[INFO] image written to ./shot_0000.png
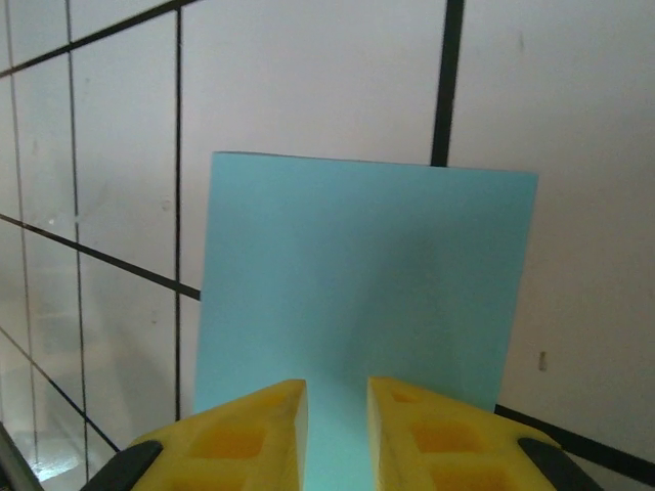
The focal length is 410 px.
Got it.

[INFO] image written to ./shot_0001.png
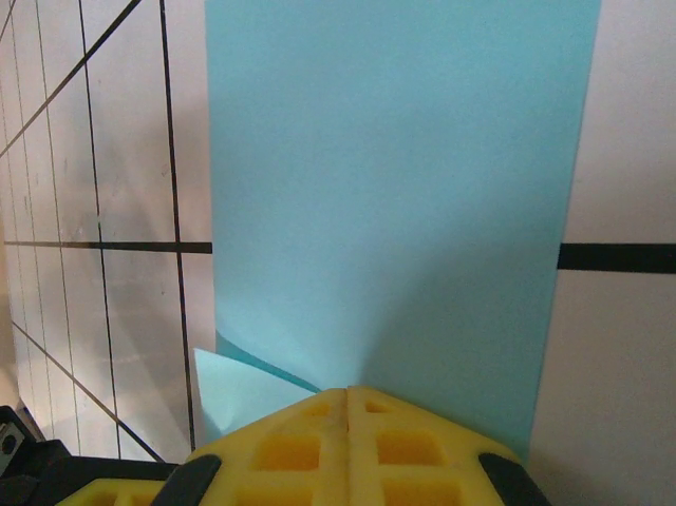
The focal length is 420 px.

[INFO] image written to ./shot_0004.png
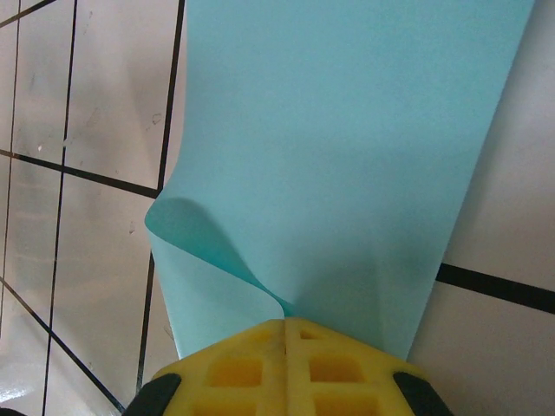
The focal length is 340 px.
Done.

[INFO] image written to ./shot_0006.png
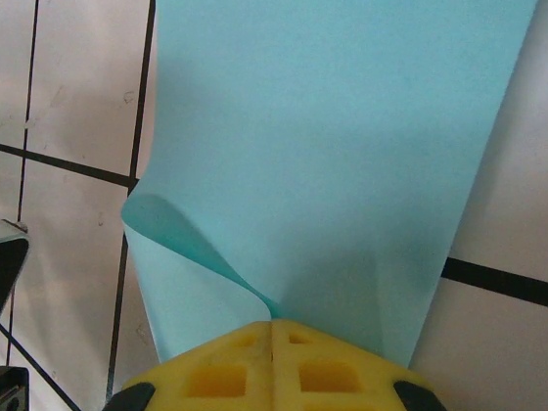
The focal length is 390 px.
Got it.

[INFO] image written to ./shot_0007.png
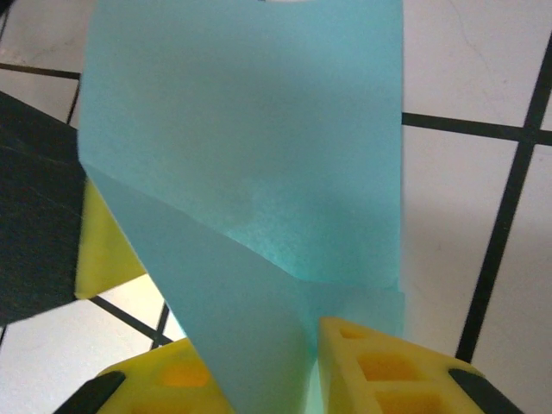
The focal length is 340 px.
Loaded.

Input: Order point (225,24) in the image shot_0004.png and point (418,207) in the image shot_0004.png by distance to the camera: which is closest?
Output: That's point (418,207) in the image shot_0004.png.
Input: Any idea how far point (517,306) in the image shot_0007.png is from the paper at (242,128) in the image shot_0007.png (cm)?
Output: 10 cm
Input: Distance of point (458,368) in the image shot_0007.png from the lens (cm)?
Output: Depth: 6 cm.
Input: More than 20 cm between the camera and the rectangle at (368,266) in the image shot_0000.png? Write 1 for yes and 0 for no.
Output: 0
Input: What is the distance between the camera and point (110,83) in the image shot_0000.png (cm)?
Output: Around 17 cm.
